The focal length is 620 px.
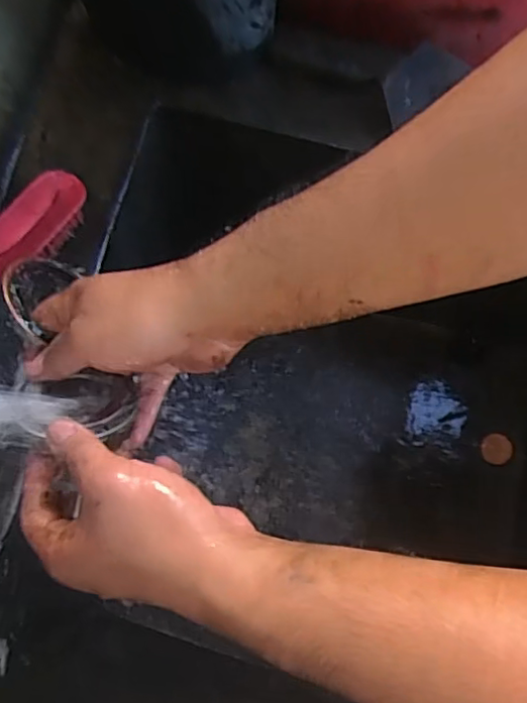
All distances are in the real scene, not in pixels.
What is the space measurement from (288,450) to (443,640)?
82.3 centimetres

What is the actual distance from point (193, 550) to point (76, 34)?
24.03 inches

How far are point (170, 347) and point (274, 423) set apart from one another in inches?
29.24

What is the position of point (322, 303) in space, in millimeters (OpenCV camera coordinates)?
(29, -24, 312)

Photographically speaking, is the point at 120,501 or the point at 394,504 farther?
the point at 394,504

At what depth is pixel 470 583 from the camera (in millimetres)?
251

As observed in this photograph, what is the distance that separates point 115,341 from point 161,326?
0.081 ft

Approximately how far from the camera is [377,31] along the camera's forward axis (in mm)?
657

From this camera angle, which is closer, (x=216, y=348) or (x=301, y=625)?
(x=301, y=625)

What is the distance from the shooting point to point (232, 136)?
0.691 m

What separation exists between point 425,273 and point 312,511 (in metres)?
0.793

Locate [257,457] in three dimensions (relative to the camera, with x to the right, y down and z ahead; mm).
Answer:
(-9, 179, 1045)

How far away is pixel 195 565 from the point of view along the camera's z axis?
277 millimetres

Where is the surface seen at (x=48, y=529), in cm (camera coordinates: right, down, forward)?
(-11.2, 9.3, 32.2)

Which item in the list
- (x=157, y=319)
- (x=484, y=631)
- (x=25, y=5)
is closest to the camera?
(x=484, y=631)

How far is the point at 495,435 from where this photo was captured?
1009 mm

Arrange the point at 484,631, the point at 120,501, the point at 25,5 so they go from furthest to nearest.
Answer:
the point at 25,5 > the point at 120,501 > the point at 484,631

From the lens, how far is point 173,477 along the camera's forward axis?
308 mm

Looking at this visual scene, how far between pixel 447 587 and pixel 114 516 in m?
0.151

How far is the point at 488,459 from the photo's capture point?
1.008 metres

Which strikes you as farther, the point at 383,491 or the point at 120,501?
the point at 383,491

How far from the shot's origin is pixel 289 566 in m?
0.273

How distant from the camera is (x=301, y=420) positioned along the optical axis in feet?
3.481
